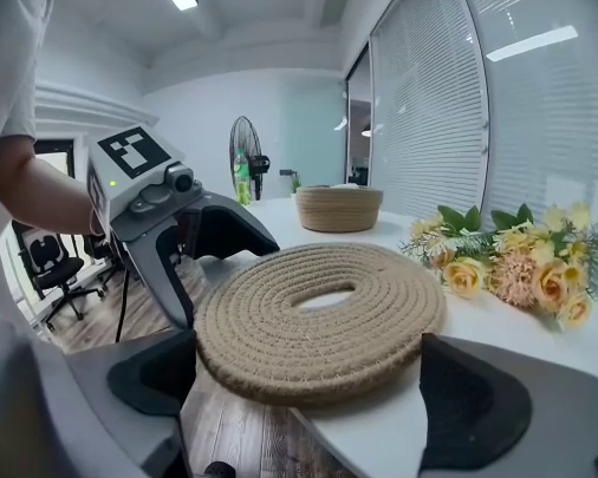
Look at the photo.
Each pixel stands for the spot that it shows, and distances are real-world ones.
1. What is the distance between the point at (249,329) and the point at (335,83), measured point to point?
~287 centimetres
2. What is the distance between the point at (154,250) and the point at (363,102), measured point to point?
~282 centimetres
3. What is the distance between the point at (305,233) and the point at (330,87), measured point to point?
~260 centimetres
